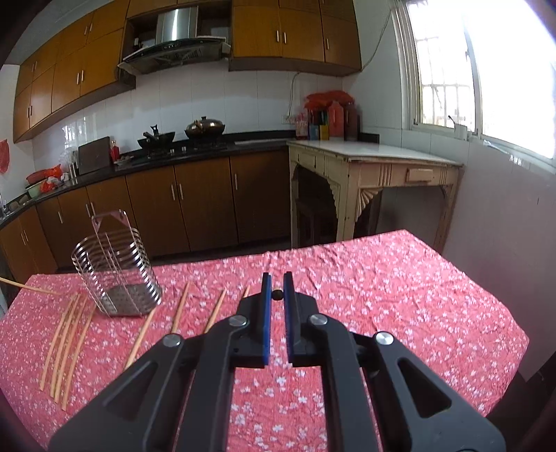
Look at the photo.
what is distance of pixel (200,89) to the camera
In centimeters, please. It's roughly 148.8 cm from the lens.
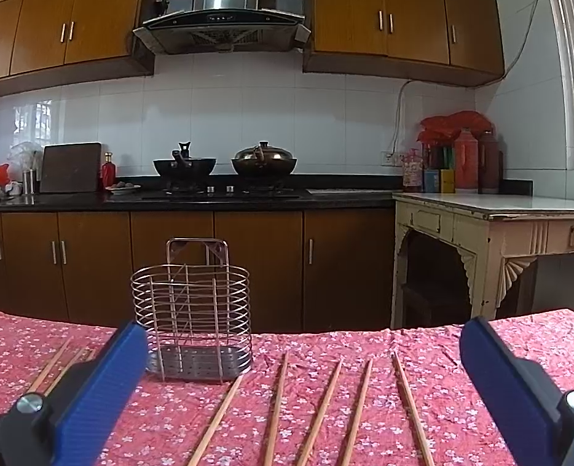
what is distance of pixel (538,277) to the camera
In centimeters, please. It's roughly 157.1 cm from the lens.
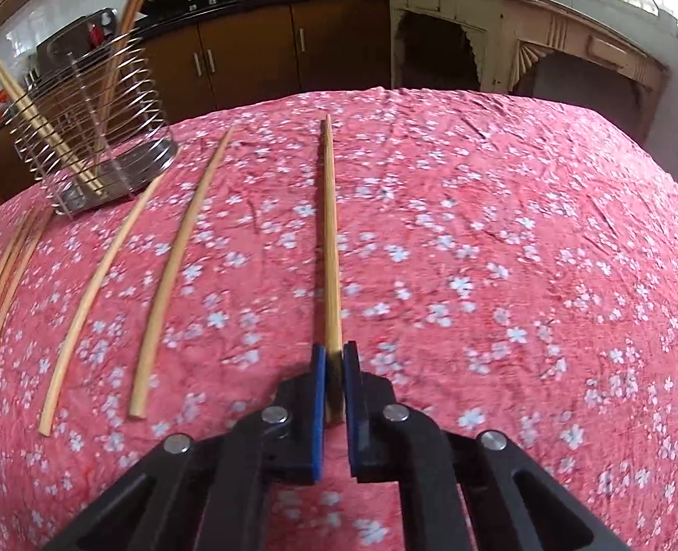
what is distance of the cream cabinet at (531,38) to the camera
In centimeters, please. It's roughly 43.7 cm from the lens.
